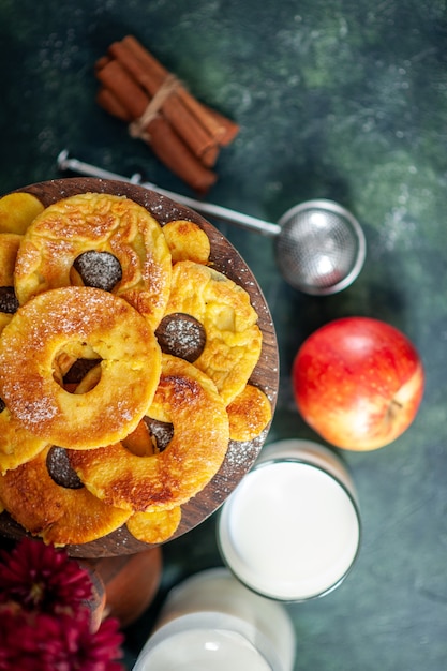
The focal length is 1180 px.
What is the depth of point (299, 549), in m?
0.636
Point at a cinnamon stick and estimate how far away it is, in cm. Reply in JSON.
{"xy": [154, 128], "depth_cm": 67.3}
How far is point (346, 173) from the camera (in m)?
0.684
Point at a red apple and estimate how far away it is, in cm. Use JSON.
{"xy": [358, 383], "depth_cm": 62.2}
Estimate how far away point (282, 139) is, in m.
0.683
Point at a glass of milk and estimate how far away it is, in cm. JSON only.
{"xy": [291, 523], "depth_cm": 63.7}
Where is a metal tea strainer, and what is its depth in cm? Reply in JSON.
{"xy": [296, 235], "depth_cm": 67.3}
